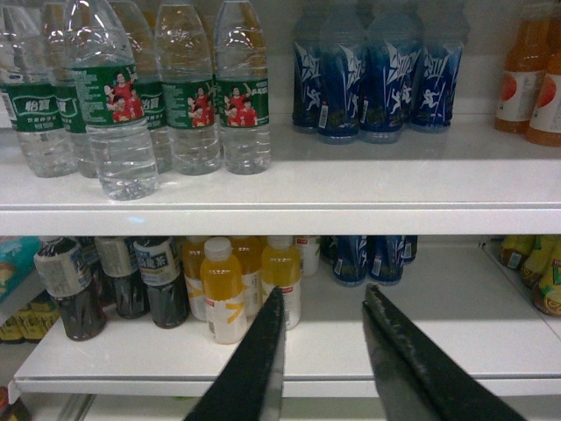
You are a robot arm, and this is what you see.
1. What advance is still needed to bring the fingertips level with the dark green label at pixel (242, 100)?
Around 351 mm forward.
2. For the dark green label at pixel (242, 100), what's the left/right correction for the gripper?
65 mm to the left.
